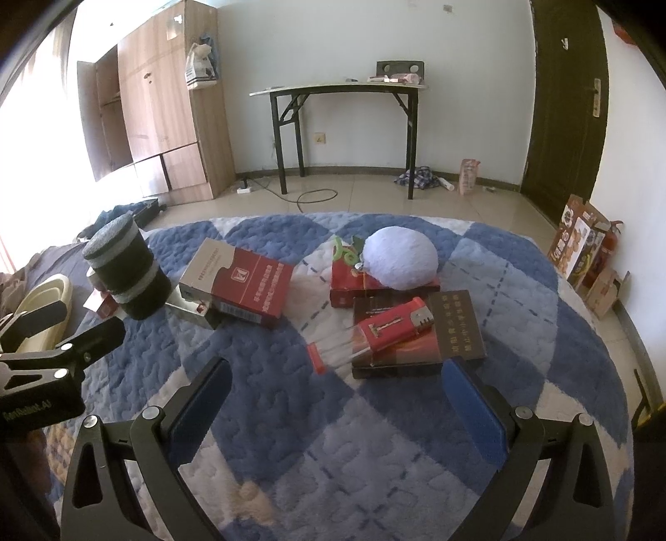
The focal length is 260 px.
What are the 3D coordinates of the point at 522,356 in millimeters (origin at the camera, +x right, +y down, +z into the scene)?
(150, 54, 165)

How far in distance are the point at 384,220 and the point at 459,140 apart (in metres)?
1.860

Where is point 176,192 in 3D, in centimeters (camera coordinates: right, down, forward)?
(-127.3, -77.8, 172.1)

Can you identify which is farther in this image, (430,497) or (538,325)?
(538,325)

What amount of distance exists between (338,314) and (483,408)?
16.1cm

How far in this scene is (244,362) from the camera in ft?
0.643

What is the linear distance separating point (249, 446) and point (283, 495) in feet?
0.137

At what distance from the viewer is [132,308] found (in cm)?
22.6

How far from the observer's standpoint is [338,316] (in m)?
0.221

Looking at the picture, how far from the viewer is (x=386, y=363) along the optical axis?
159 mm

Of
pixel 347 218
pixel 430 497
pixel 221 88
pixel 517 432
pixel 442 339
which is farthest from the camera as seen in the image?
pixel 221 88

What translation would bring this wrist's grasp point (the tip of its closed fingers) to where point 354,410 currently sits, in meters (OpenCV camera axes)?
(0.012, 0.045, 0.033)

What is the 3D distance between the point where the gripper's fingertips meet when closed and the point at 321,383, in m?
0.061

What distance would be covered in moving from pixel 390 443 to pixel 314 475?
5.2 cm

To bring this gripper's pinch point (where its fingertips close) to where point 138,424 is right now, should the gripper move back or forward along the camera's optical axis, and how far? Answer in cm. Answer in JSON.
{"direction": "back", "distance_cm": 7.3}

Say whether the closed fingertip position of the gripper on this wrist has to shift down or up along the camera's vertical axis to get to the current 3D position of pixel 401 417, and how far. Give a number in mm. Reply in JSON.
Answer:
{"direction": "down", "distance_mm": 48}

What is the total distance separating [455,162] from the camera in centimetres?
171.2

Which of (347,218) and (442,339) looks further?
(347,218)

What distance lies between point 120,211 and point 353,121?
197.8cm

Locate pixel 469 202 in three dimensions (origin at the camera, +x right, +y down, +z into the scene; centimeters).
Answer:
(90.9, -59.0, 153.3)

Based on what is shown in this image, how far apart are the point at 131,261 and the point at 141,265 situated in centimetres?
1.4

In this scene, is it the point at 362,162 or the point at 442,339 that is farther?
the point at 362,162

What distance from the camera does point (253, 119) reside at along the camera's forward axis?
1690 millimetres

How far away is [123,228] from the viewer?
0.658 feet

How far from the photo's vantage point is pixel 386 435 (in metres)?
0.147

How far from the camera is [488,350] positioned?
17.4 cm

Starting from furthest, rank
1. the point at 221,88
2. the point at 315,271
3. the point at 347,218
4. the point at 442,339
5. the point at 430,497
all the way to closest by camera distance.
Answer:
the point at 221,88 → the point at 347,218 → the point at 315,271 → the point at 442,339 → the point at 430,497
